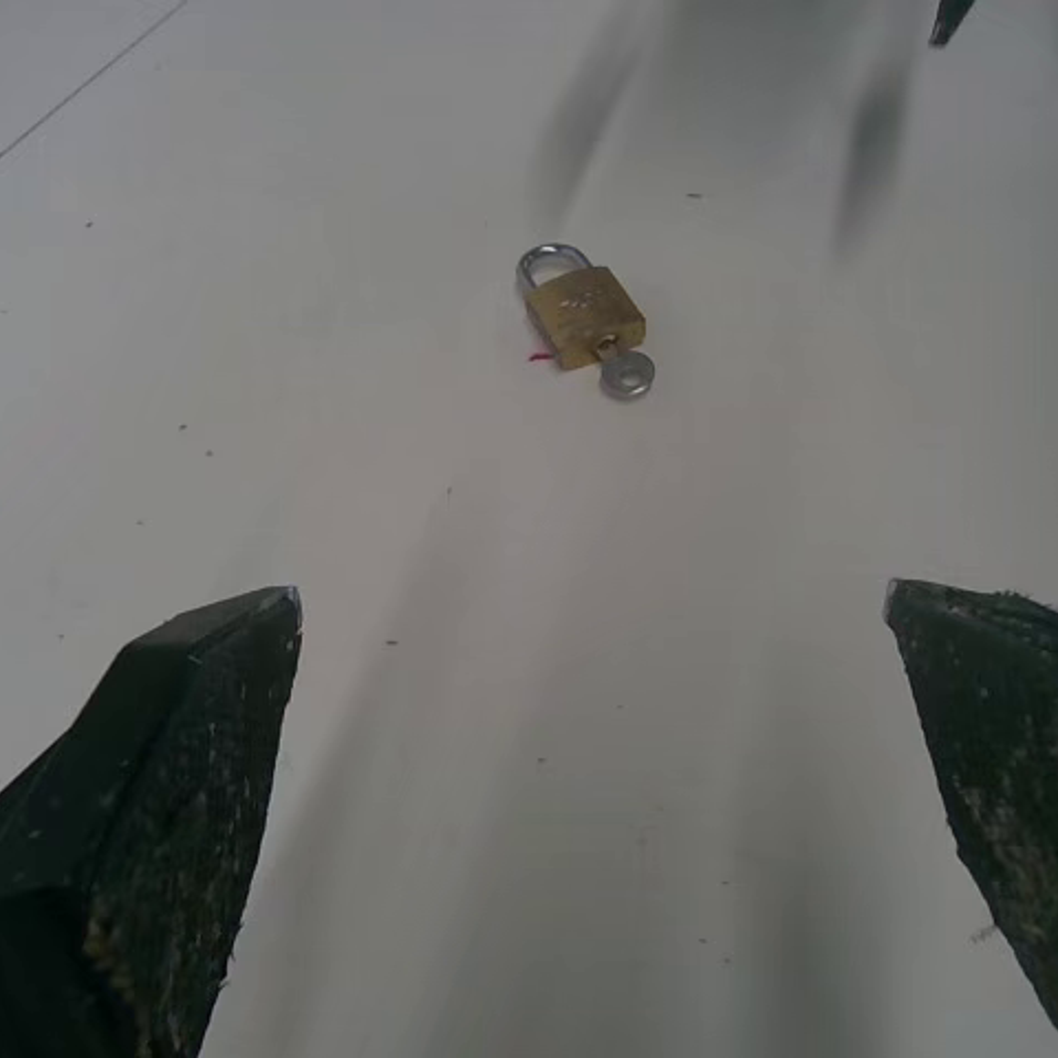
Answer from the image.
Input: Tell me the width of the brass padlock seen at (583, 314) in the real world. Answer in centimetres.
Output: Around 2.2 centimetres across.
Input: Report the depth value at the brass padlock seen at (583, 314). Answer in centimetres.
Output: About 20.8 centimetres from the camera.
